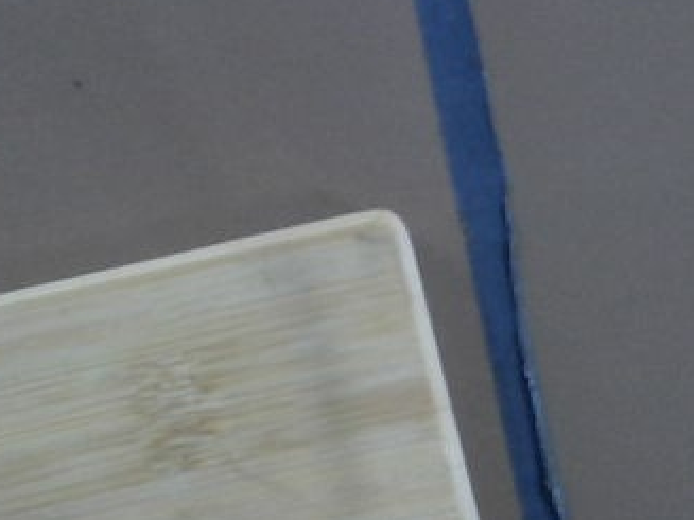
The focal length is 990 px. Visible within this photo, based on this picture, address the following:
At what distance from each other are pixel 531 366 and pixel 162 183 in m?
0.073

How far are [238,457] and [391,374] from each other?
0.095 ft

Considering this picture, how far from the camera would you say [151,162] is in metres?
0.176

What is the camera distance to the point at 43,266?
173mm

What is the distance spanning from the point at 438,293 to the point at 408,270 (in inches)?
0.50

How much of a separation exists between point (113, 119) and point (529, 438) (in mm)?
93

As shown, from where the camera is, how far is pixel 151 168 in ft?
0.576

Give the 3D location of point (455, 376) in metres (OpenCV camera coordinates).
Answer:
(0.019, 0.021, 0.176)

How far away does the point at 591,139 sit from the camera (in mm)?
180

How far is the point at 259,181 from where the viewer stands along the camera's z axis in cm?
17.6

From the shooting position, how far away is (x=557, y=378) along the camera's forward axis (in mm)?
176

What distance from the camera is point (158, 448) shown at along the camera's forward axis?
0.527 ft

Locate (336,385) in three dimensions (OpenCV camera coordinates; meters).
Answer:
(-0.002, 0.021, 0.163)

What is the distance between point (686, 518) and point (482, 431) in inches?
1.56

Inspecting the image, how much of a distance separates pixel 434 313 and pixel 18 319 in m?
0.071

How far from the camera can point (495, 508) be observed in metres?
0.173

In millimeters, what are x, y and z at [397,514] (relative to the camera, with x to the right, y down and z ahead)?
(8, 42, 163)

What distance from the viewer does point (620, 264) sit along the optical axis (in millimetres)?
179
